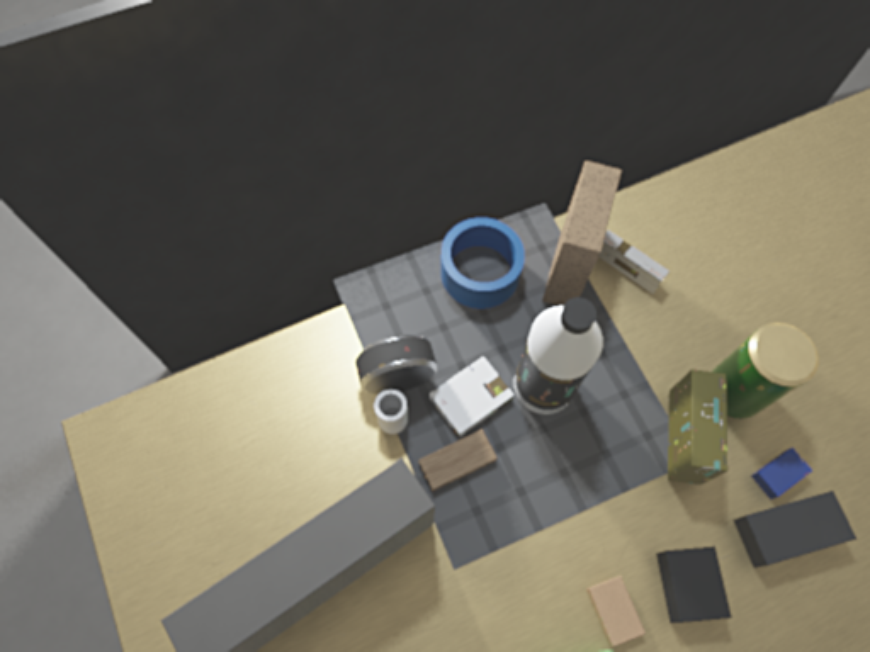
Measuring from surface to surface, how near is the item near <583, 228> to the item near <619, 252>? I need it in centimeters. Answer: 0.6
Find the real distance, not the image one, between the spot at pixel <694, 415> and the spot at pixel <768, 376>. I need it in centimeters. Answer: 7.9
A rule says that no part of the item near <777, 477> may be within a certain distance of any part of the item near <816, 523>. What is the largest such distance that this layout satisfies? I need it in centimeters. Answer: 0.8
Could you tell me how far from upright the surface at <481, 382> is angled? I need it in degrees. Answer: 90
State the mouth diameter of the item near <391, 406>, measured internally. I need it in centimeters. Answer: 2.5
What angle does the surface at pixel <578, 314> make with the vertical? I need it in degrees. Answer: 90
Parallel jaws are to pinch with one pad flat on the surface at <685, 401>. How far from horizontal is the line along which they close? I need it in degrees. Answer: 2
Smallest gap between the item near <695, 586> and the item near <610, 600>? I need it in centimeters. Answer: 3.0
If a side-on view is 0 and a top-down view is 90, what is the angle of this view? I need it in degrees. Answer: 66
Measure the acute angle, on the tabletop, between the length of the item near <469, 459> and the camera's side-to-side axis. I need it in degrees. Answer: 26
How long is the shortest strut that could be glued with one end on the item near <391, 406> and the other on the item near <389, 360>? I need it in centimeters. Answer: 1.2
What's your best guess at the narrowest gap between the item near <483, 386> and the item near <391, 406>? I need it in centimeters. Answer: 3.1
